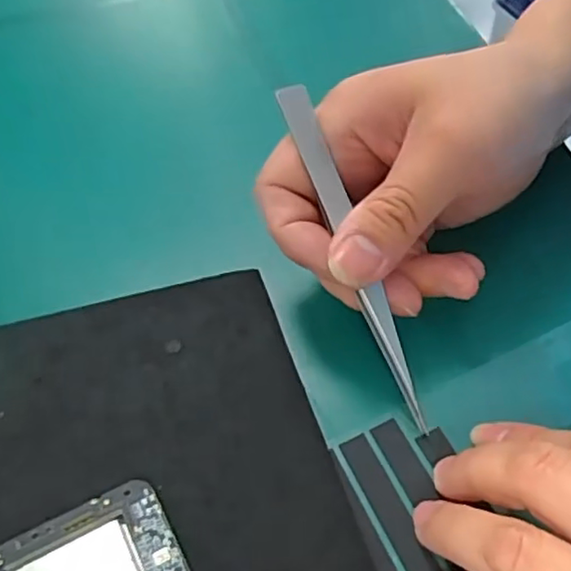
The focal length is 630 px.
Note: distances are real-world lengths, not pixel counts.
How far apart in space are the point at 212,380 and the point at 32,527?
68mm

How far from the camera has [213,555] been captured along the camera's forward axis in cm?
18.1

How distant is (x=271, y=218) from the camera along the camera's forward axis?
213 mm

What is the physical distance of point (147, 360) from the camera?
22.0cm

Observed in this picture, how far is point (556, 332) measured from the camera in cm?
23.2

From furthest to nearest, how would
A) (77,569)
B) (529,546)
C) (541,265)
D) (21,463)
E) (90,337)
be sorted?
(541,265)
(90,337)
(21,463)
(77,569)
(529,546)

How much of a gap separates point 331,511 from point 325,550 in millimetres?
13

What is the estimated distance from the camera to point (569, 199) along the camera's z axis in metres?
0.267

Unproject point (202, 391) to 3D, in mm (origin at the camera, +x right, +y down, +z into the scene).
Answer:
(-27, 36, 214)

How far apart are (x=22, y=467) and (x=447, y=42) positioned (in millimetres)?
348

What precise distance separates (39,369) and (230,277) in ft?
0.241

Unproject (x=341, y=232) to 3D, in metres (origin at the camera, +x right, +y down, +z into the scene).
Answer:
(0.018, -0.017, 0.202)

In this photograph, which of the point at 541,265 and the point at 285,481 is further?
the point at 541,265

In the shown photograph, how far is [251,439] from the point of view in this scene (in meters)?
0.207

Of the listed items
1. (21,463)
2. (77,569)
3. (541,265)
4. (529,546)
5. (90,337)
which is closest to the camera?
(529,546)

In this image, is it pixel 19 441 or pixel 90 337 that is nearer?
pixel 19 441

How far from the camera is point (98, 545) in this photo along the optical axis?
0.177 meters

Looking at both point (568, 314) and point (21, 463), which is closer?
point (21, 463)

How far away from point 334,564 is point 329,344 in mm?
85

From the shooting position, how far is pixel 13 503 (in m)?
0.188

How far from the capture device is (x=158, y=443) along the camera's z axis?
0.665 ft

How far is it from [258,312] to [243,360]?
0.021 meters

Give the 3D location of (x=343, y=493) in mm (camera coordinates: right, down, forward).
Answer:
(19, 66, 199)
